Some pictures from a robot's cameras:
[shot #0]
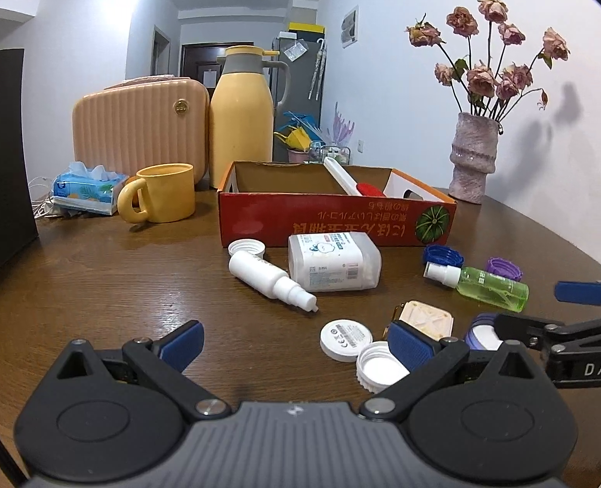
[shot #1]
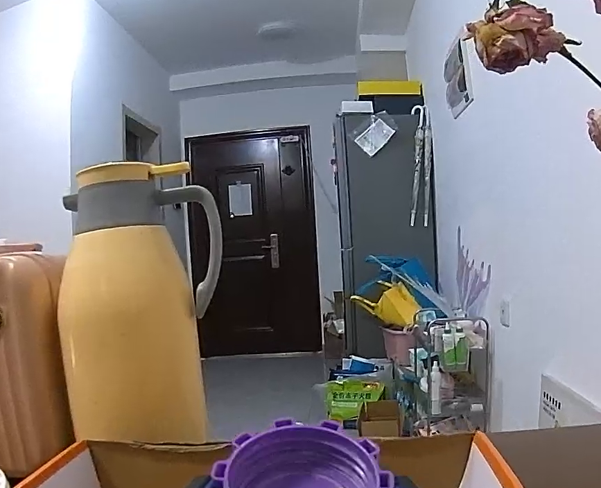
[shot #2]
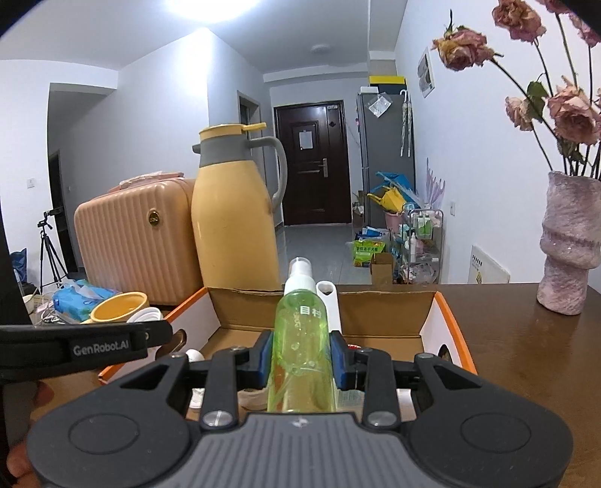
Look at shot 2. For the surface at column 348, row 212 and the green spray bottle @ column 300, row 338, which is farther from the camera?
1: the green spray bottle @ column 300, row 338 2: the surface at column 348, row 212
2
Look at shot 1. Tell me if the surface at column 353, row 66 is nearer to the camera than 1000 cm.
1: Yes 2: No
1
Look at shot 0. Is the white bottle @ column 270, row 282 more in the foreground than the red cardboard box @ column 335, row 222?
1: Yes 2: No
1
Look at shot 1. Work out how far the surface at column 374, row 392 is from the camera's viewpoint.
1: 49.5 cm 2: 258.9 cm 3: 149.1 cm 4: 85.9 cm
2
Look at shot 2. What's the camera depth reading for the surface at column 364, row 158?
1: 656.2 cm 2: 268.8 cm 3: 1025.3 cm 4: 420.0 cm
2
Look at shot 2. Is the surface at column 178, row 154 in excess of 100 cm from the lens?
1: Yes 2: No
1
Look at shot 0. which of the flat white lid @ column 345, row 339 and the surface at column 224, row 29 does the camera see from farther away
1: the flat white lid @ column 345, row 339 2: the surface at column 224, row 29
2
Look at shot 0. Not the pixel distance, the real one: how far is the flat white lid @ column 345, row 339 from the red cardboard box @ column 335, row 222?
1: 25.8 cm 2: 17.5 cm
2
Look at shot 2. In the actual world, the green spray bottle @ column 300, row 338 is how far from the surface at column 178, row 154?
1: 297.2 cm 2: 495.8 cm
1
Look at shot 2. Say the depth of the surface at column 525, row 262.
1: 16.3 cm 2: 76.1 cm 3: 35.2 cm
2
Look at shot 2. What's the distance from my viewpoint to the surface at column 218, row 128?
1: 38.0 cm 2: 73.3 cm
1
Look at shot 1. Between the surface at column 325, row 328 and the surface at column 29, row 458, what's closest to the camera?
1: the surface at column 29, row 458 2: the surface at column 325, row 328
1
